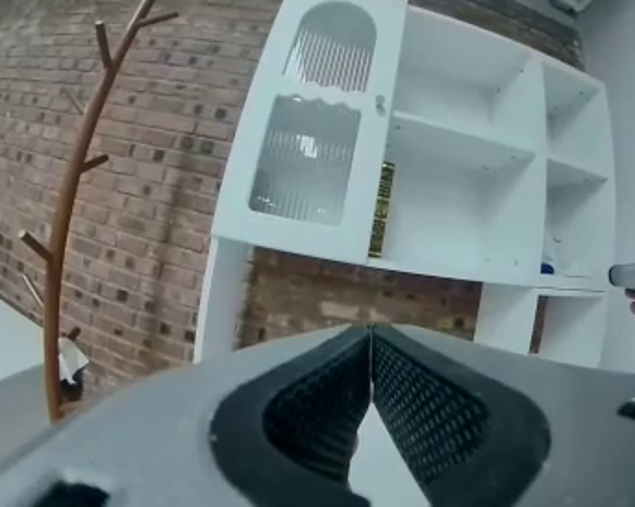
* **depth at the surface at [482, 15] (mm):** 779
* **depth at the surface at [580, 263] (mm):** 580
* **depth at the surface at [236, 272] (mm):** 713
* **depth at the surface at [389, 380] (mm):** 104
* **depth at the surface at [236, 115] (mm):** 832
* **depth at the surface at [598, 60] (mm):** 690
